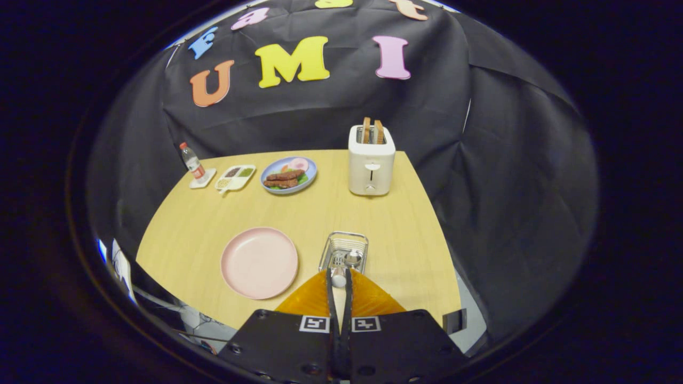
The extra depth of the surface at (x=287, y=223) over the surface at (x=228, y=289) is 17.1 centimeters.
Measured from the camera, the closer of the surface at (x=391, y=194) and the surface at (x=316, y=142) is the surface at (x=391, y=194).
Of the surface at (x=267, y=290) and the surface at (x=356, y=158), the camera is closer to the surface at (x=267, y=290).
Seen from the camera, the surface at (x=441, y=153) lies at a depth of 84.5 centimeters.
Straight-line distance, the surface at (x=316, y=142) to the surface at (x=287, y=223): 53.9 centimeters.
